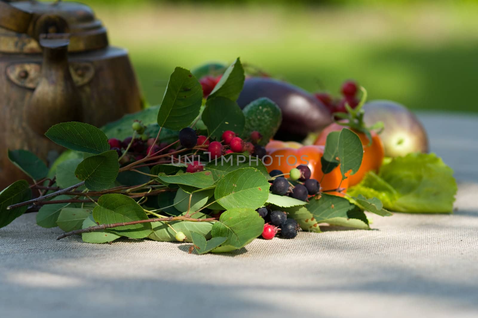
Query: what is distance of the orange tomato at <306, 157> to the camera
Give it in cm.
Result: 58.6 cm
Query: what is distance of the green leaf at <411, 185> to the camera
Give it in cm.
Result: 60.1 cm
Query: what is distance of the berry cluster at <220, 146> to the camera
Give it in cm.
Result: 50.4 cm
